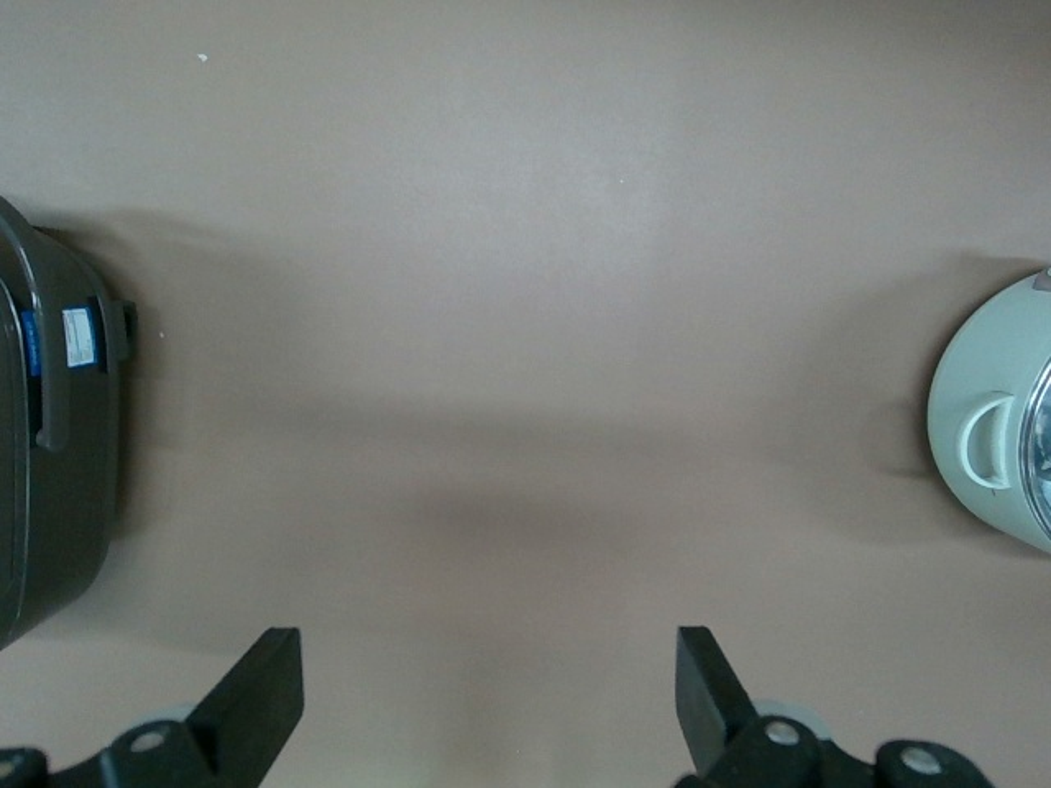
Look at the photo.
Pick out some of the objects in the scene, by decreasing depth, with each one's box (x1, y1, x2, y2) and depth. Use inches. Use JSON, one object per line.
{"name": "black plastic bin", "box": [0, 199, 135, 647], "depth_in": 18.3}
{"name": "light green pot", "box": [928, 269, 1051, 552], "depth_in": 18.1}

